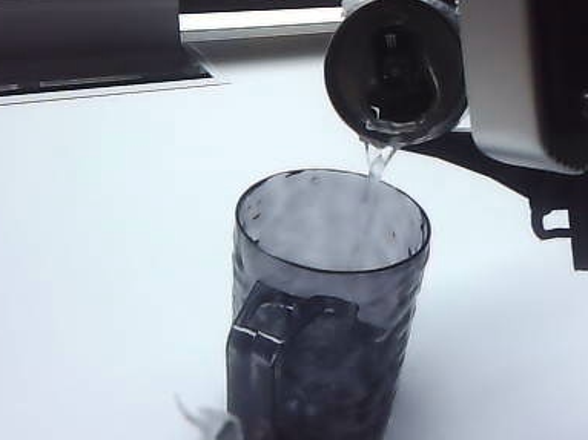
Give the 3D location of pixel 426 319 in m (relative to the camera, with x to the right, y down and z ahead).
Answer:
(0.070, 0.053, 0.371)

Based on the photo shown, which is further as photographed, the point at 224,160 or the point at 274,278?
the point at 224,160

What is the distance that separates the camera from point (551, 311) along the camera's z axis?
0.385 metres

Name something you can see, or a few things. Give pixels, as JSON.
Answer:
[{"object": "stream", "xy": [379, 158]}]

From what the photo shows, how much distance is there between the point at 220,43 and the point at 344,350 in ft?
1.775

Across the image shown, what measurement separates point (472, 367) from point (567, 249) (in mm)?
141

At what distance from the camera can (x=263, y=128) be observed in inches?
22.04

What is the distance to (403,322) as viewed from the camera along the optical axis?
26.7 cm

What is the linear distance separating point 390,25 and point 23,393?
0.218 metres

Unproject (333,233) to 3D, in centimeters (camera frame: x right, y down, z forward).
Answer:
(1.8, 0.6, 31.4)

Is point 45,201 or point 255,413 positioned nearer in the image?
point 255,413

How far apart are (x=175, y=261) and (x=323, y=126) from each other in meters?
0.221

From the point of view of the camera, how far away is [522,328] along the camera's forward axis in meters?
0.370

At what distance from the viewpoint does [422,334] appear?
0.360 metres

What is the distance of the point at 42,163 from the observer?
481 mm

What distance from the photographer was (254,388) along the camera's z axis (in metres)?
0.236

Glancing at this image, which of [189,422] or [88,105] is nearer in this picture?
[189,422]

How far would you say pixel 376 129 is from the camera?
0.251 metres
